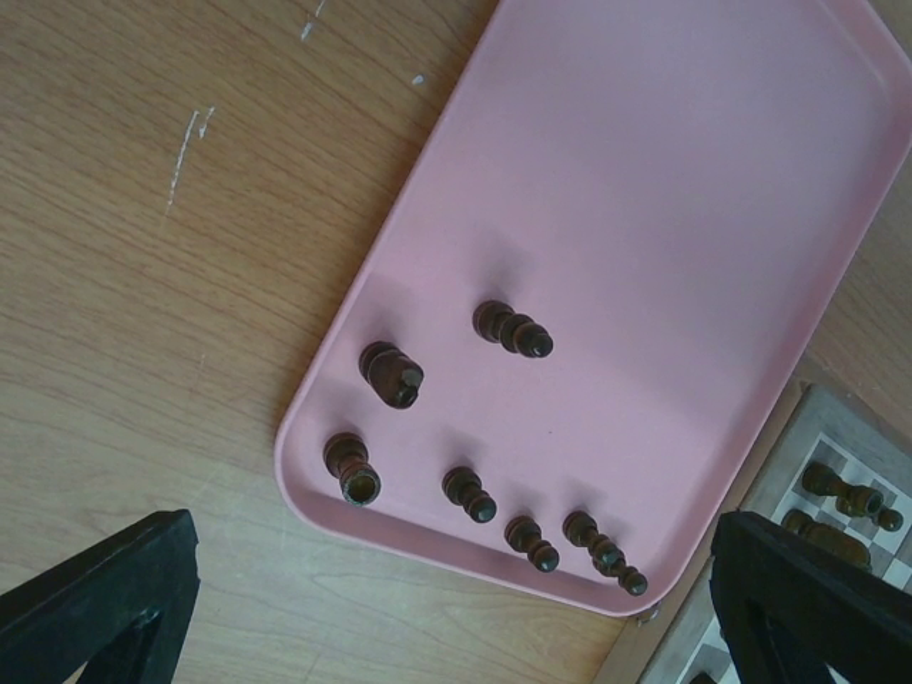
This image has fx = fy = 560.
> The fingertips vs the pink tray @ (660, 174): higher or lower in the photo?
Lower.
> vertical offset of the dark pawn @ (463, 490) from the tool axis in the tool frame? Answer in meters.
Down: 0.076 m.
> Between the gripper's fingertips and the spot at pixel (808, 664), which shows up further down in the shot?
The spot at pixel (808, 664).
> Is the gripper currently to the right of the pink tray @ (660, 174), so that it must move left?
nope
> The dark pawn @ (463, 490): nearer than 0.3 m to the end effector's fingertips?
yep
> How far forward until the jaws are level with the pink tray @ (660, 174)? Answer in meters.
0.179 m.
